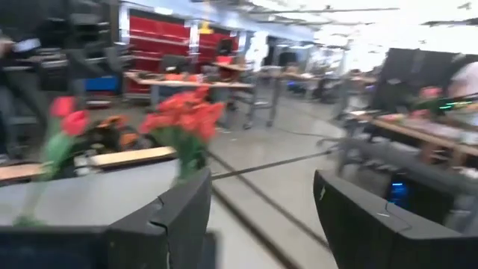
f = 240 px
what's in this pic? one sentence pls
A blurry wrist-camera view of a workshop-like space, with red tulip-like flowers on the left and dark gripper fingers in the foreground.
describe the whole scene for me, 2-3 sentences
Two dark gripper fingers reach in from the bottom of a blurry view, with red flowers on green stems standing by a pale surface on the left. Behind them is a large open workspace with a grey floor, workbenches and red shelving or cabinets. On the right there are more tables, a dark box-like item with a blue light, and part of a person at the edge.
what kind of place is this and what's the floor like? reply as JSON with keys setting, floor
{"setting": "large indoor workshop or lab with workbenches", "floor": "grey with dark lines across it"}
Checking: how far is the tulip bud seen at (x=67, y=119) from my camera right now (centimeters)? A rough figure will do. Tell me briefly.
Roughly 39 centimetres from the viewpoint.
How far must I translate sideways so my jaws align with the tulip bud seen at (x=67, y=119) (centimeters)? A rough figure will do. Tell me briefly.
Should be 30 centimetres left.
